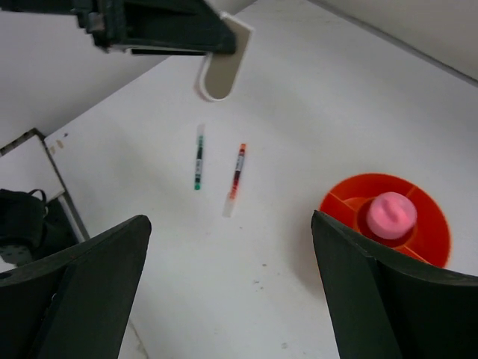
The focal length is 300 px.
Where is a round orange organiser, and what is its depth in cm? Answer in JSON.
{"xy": [427, 242], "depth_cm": 34.9}
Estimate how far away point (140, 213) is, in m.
0.518
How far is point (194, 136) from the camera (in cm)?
57.4
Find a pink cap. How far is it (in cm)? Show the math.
Position in the image: (392, 212)
Edge pixels: (373, 232), (408, 198)
Apparent size = sqrt((408 - 373)^2 + (232 - 198)^2) = 49 px
Actual size ≈ 4.8 cm
Distance from the camera = focal length * actual size / apparent size = 300 * 4.8 / 49 = 29.4 cm
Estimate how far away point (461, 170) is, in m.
0.451
